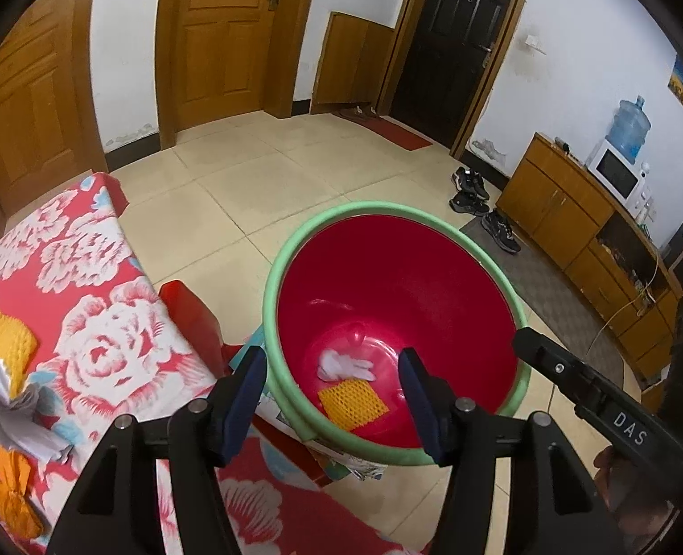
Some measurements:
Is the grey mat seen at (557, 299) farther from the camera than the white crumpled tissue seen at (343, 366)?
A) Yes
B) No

A

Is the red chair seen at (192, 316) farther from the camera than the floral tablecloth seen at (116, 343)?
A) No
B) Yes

B

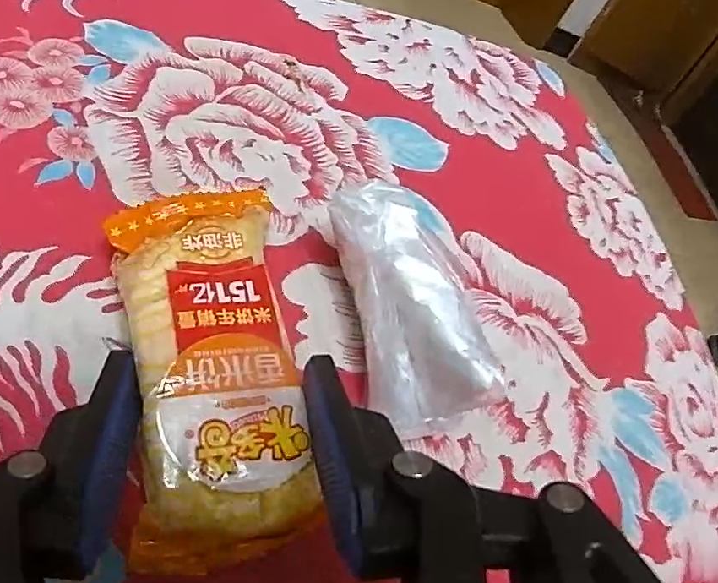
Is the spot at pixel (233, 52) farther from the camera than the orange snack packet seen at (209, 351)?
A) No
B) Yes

B

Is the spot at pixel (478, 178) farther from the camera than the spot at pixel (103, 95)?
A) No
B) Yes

B

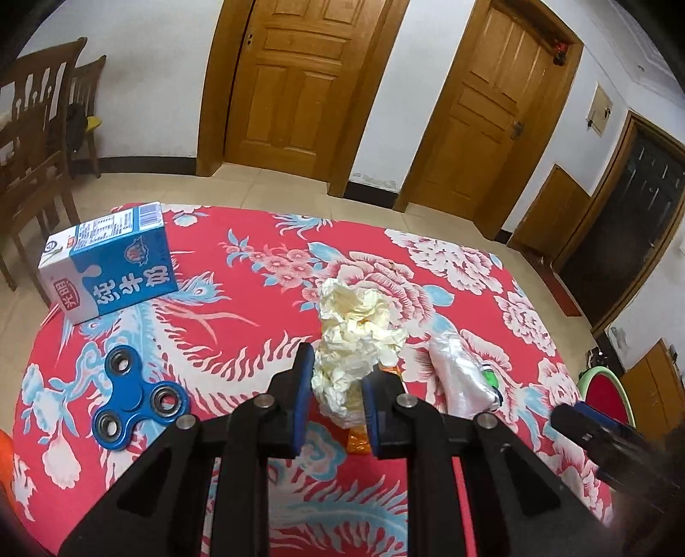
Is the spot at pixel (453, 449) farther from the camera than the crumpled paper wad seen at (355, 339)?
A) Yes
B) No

B

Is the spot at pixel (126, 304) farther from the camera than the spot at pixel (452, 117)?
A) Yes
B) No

B

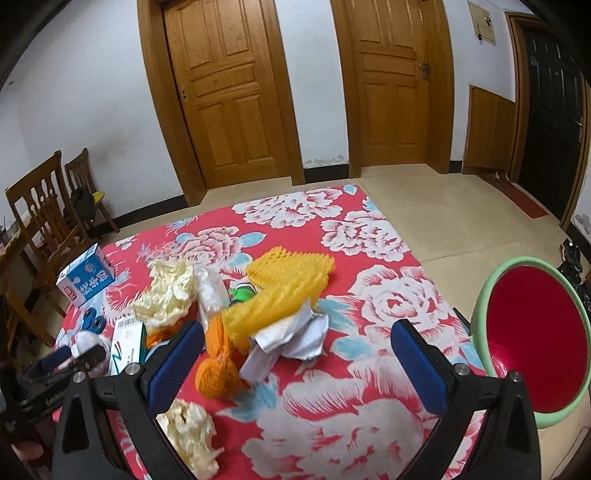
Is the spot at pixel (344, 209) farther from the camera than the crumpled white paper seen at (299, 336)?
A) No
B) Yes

B

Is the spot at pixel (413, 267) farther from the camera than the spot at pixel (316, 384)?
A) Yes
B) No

A

